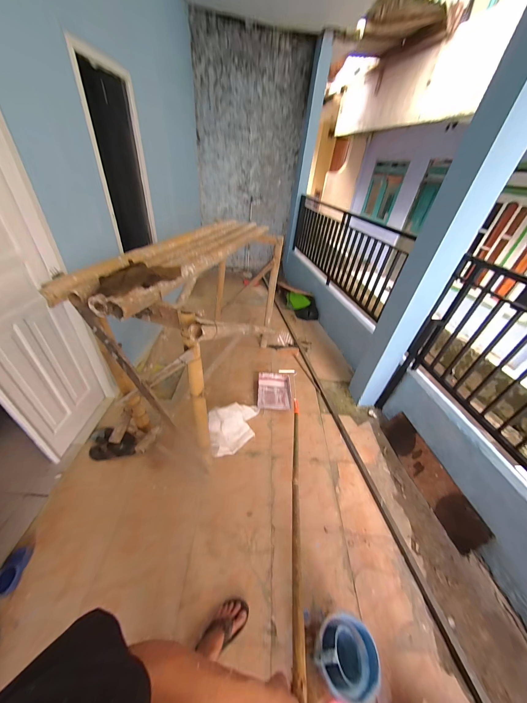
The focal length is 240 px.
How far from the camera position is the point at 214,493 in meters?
1.413

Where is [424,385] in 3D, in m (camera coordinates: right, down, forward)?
(1.093, 0.234, 1.621)

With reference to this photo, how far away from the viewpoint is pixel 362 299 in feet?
7.948

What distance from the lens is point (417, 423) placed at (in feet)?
5.575

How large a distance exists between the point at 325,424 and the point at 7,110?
2.549 metres

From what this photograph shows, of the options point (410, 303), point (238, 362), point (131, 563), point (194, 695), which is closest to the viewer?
point (194, 695)

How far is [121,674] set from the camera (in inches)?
9.98

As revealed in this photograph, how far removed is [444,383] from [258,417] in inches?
51.60

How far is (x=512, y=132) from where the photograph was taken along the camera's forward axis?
963 millimetres

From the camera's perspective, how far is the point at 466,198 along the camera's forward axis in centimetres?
110.8

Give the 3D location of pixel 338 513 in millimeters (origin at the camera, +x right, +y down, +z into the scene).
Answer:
(432, 932, 1369)

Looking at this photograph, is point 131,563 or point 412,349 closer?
point 131,563

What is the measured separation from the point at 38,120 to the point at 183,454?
2064mm

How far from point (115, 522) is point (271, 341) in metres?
1.850

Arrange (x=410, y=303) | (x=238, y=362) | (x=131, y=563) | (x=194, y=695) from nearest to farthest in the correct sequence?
(x=194, y=695) < (x=131, y=563) < (x=410, y=303) < (x=238, y=362)

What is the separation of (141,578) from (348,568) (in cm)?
100.7

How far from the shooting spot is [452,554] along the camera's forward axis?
1298mm

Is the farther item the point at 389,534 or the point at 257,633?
the point at 389,534

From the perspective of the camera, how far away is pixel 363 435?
1.863m

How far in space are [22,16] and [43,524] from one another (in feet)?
8.285

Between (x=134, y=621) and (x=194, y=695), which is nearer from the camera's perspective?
(x=194, y=695)

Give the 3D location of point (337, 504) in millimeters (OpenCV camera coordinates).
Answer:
(439, 909, 1414)

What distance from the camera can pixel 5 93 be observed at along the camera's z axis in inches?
44.91
